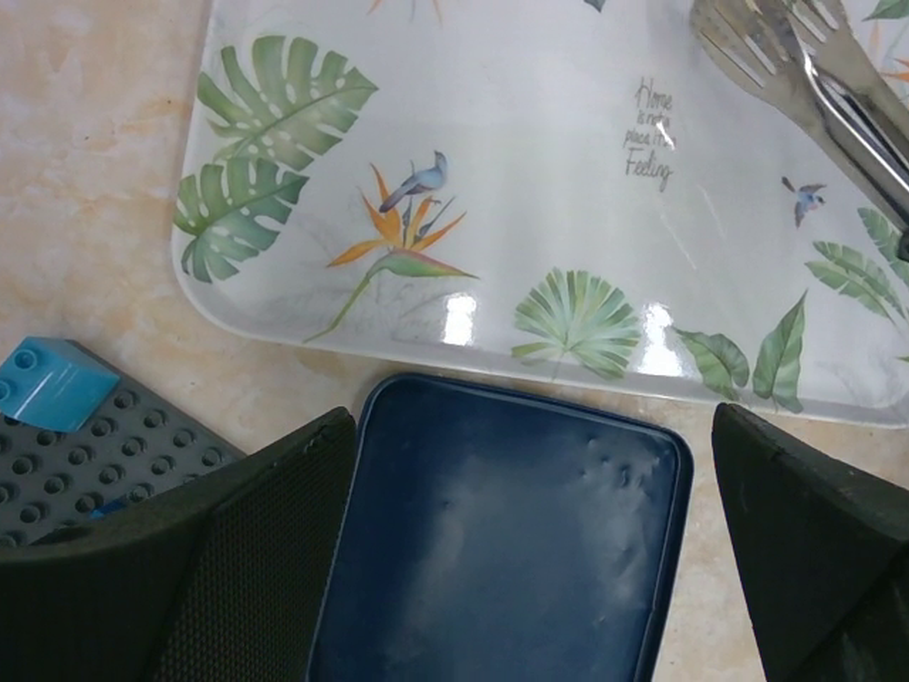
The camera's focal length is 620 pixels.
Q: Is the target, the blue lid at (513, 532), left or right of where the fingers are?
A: left
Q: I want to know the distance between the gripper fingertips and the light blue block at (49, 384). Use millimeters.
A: 237 millimeters
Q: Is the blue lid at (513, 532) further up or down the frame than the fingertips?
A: down
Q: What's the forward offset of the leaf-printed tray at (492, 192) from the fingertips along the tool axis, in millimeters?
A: 195 millimeters
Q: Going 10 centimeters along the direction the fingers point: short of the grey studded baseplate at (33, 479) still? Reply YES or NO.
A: NO
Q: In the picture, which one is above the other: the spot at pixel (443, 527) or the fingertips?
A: the fingertips
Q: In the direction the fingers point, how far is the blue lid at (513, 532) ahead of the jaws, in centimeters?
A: 5.6 centimeters
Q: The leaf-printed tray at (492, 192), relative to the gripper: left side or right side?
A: left
